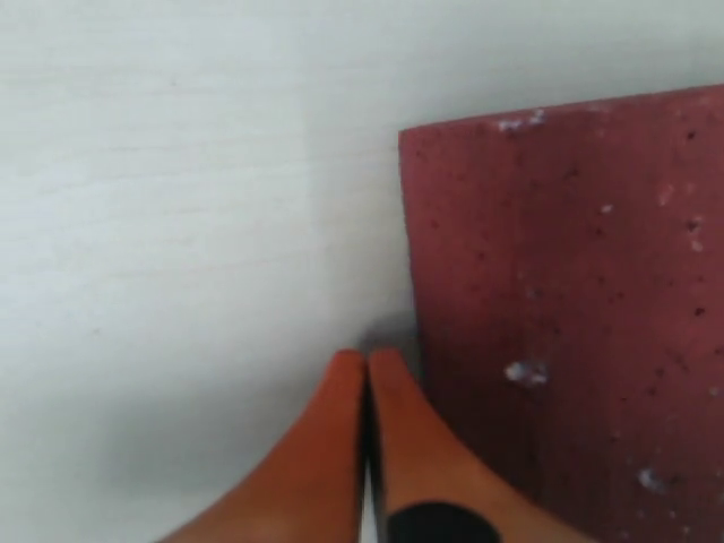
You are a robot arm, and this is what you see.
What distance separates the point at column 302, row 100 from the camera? 125 millimeters
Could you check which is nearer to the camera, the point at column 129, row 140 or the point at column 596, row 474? the point at column 596, row 474
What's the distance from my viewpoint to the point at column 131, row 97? 114 millimeters
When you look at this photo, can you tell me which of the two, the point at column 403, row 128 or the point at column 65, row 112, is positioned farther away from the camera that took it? the point at column 403, row 128
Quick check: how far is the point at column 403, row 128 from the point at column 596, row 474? 81 millimeters
